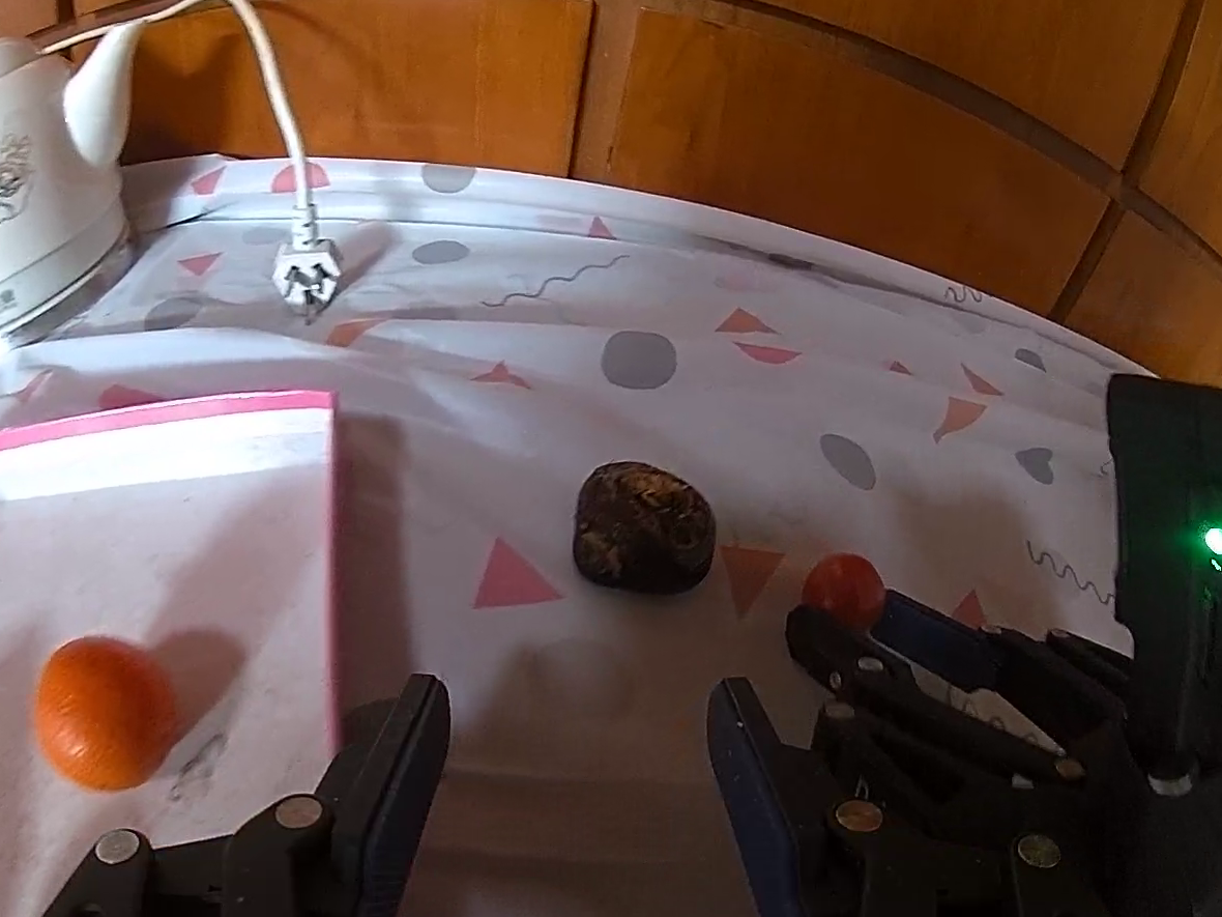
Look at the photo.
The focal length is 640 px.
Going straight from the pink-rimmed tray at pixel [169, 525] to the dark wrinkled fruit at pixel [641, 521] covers 15.2 cm.
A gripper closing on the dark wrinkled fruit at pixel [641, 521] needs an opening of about 4.4 cm.
